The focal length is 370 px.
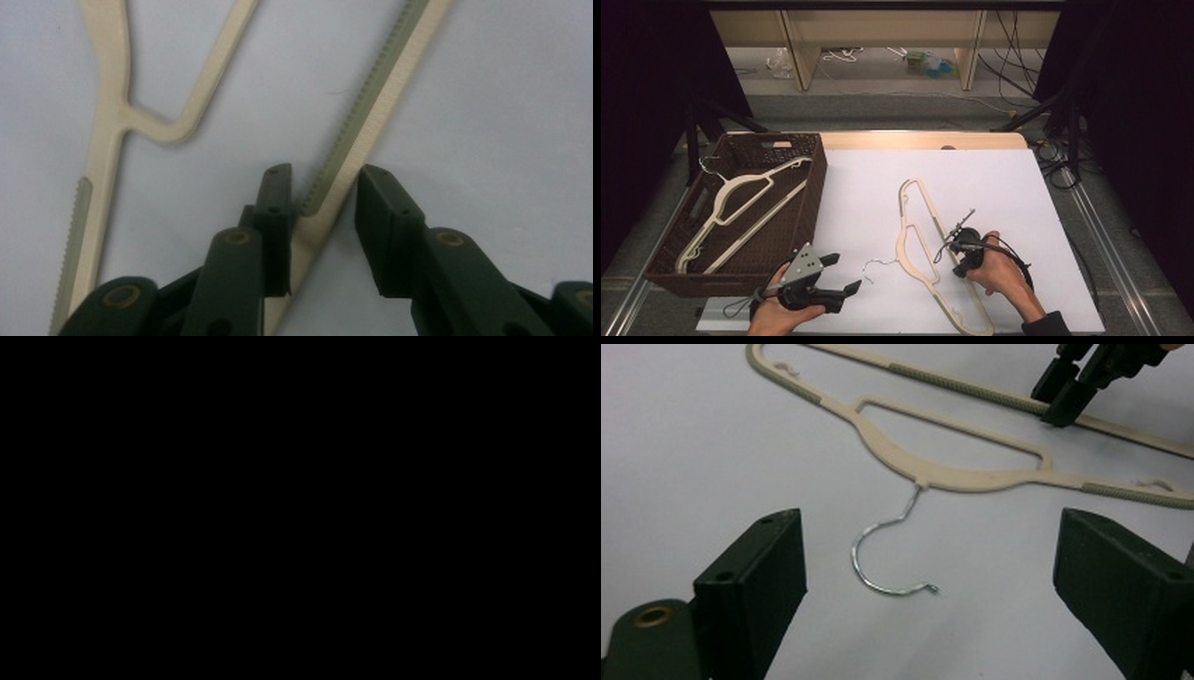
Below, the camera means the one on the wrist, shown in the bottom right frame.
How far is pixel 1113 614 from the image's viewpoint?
0.079m

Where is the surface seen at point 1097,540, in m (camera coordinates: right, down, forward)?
(0.047, 0.007, 0.085)

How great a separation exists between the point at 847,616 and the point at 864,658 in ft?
0.074

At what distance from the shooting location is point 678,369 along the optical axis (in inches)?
12.15

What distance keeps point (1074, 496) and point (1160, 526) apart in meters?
0.058

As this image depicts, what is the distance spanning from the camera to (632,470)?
0.774 feet

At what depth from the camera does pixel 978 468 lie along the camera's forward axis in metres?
0.261

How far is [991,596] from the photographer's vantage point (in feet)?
0.650

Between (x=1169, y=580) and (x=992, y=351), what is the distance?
14.19 inches

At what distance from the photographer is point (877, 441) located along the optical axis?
265 mm

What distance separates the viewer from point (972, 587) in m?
0.201

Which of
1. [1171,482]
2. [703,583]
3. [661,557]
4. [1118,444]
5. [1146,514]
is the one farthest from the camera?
[1118,444]

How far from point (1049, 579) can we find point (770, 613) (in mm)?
173

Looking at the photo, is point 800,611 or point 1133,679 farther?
point 800,611

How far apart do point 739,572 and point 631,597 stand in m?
0.156

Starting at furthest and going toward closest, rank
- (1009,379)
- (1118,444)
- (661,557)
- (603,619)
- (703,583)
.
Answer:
1. (1009,379)
2. (1118,444)
3. (661,557)
4. (603,619)
5. (703,583)

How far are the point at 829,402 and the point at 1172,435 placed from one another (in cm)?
29.3

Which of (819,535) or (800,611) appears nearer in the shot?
(800,611)

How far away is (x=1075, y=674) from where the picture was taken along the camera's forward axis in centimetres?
17.6

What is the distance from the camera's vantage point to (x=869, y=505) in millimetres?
230

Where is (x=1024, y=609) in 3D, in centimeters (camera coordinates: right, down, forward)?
(6.8, 5.2, 19.5)

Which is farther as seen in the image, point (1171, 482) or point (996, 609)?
point (1171, 482)

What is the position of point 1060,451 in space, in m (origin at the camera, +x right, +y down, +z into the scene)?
(0.126, -0.047, 0.282)
